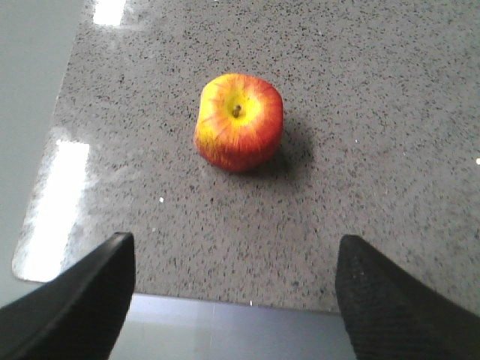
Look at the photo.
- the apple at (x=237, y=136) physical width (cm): 5.9
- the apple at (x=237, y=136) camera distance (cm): 25.0
